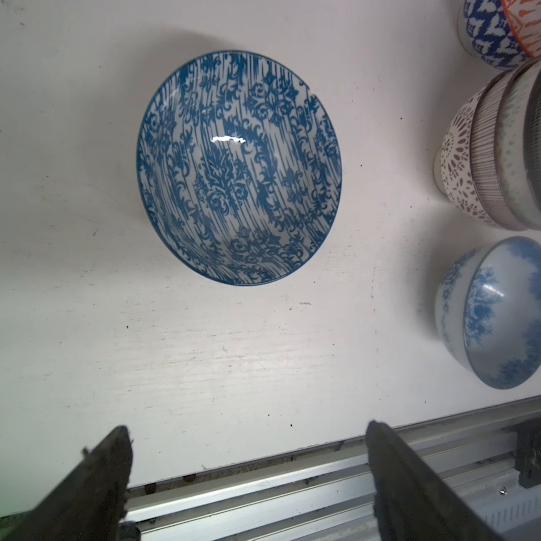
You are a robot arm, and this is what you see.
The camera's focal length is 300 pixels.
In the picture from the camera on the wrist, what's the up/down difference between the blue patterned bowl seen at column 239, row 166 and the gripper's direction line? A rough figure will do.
up by 2 inches
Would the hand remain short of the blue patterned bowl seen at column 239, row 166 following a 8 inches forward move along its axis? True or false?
false
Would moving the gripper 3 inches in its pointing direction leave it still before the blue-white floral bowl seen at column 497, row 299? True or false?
true
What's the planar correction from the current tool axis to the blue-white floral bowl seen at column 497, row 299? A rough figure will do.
right by 9 inches, down by 3 inches
